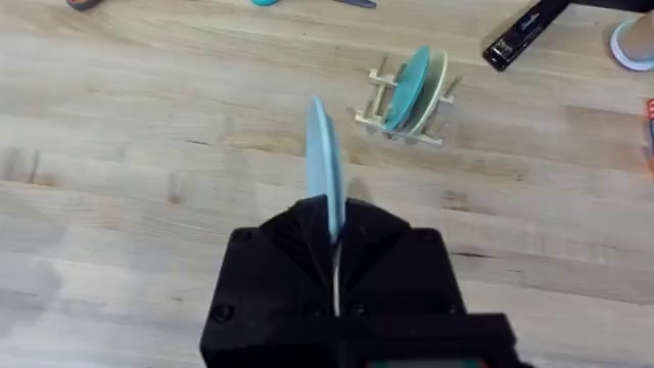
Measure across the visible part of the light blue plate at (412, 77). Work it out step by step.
Physical size ≈ 11.0 cm
Edge pixels: (391, 129), (424, 46)
Apparent size = √((424 − 391)² + (129 − 46)²) = 89 px
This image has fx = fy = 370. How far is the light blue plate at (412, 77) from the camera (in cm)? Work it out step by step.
Depth = focal length × physical size ÷ apparent size = 370 × 11.0 ÷ 89 = 45.7 cm
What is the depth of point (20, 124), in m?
0.523
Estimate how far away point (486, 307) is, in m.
0.489
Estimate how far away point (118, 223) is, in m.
0.497
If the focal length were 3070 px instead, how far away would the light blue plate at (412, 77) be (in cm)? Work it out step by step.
Depth = focal length × physical size ÷ apparent size = 3070 × 11.0 ÷ 89 = 379.4 cm
